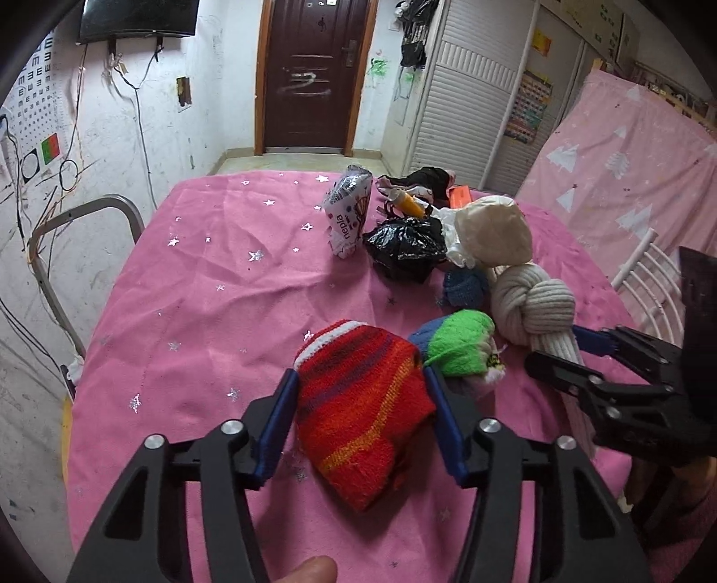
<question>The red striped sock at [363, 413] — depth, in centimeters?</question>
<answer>I'd say 10.0 centimeters.</answer>
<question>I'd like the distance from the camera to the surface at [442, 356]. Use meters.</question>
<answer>0.116 meters, roughly.</answer>
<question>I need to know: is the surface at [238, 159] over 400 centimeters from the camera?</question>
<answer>No</answer>
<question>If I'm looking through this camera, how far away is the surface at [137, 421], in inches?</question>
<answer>Around 3.9 inches.</answer>
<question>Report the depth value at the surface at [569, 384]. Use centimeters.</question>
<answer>I'd estimate 11.6 centimeters.</answer>
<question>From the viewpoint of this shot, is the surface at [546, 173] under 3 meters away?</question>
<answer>Yes</answer>
